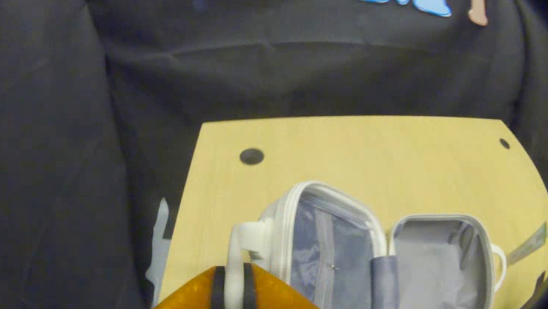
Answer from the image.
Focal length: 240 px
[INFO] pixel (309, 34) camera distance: 0.679 meters
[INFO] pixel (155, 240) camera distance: 1.043 meters
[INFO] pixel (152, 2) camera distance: 0.583 meters
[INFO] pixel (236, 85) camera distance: 0.833 meters
